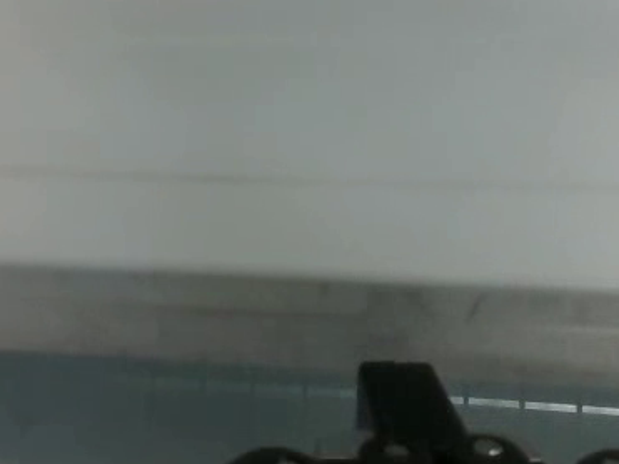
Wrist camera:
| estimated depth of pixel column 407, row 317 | 199 millimeters |
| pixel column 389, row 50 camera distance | 207 millimeters |
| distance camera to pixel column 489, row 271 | 188 millimeters |
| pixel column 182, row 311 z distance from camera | 206 millimeters |
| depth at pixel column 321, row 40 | 210 millimeters |
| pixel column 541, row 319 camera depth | 196 millimeters |
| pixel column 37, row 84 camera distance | 212 millimeters |
